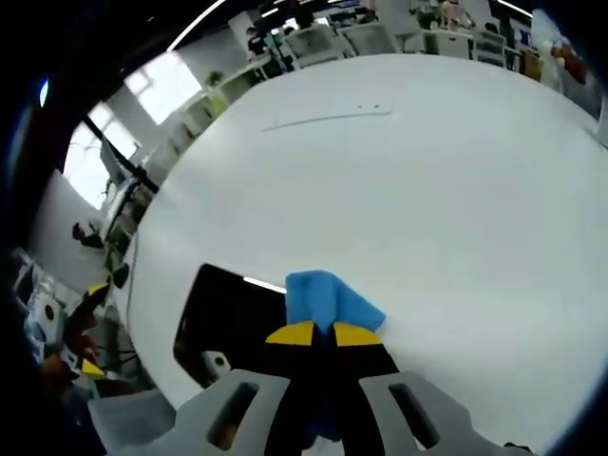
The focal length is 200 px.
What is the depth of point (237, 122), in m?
0.56
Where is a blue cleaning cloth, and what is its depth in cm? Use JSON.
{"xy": [319, 298], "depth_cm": 12.0}
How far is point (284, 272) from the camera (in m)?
0.21
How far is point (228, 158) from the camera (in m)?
0.42
